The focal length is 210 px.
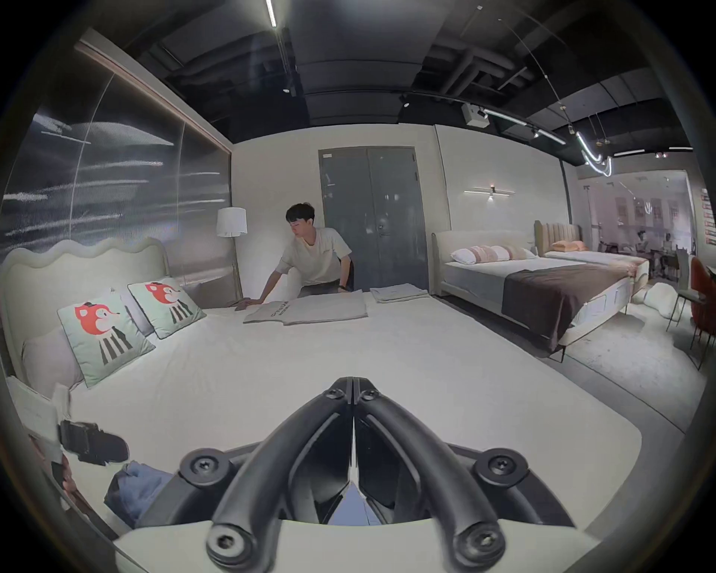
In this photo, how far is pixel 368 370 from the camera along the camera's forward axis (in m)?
0.511

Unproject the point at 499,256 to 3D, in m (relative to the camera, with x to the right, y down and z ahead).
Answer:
(1.947, -0.424, 2.488)

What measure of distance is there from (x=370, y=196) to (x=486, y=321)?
220.7cm

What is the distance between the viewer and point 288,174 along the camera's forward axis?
8.788ft

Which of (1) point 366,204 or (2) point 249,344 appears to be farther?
(1) point 366,204

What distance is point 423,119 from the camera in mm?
2682

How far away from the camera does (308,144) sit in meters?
2.621

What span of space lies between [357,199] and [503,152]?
2995 millimetres

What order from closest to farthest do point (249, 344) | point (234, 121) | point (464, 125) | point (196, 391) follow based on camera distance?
point (196, 391) → point (249, 344) → point (234, 121) → point (464, 125)

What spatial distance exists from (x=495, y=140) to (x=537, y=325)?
362.1 cm

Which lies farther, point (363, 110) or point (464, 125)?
point (464, 125)

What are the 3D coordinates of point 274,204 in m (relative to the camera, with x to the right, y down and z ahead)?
(-1.190, -1.189, 2.730)

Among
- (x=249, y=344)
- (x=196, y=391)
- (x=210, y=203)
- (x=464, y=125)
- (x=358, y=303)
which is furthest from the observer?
(x=464, y=125)

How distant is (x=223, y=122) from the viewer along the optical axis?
239.9 cm

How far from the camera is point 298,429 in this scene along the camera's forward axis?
0.065 meters

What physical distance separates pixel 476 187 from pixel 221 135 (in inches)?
157.41

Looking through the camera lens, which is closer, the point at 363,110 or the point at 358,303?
the point at 358,303

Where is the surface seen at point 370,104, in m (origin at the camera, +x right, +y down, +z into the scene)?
(0.162, -2.466, 2.161)

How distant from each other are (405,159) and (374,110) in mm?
866

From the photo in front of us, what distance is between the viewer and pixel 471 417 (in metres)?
0.302

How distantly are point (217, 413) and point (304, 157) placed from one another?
320.9 centimetres

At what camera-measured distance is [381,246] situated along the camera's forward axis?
2.979 m

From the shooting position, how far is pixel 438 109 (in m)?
2.647
